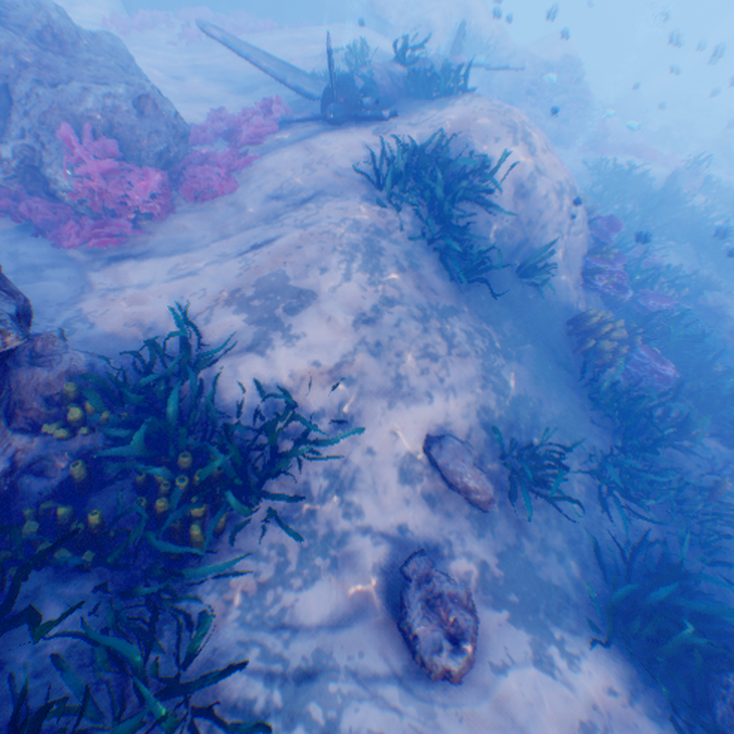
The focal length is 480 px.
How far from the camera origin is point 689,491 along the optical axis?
30.9 feet

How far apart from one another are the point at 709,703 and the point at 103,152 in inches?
488

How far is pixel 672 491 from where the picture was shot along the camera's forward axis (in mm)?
8627

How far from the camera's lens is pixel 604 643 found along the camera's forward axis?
6743mm

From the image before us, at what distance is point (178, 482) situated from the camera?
18.3 ft

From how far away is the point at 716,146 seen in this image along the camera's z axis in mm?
31748

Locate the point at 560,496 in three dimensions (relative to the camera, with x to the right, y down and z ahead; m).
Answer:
(2.82, 1.87, 7.45)

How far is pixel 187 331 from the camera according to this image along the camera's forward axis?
6.87 meters

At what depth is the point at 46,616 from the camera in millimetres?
4647

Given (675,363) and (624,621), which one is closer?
(624,621)

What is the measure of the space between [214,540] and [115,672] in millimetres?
1545

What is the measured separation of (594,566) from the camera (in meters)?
7.62

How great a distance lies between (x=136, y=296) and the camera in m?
7.94

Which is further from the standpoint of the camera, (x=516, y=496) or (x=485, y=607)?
(x=516, y=496)

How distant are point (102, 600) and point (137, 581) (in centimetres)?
36

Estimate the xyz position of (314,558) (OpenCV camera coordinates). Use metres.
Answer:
(-0.66, 2.27, 5.92)

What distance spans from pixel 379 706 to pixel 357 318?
4709 millimetres

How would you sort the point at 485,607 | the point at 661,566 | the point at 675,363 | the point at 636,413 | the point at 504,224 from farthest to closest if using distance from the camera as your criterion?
the point at 675,363 > the point at 504,224 > the point at 636,413 > the point at 661,566 > the point at 485,607

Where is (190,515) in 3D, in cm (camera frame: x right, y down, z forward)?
(-203, 167, 547)

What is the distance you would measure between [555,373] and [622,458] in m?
1.86

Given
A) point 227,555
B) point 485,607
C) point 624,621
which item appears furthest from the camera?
point 624,621

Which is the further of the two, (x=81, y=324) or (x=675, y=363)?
(x=675, y=363)

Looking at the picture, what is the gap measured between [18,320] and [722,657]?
9.05 m
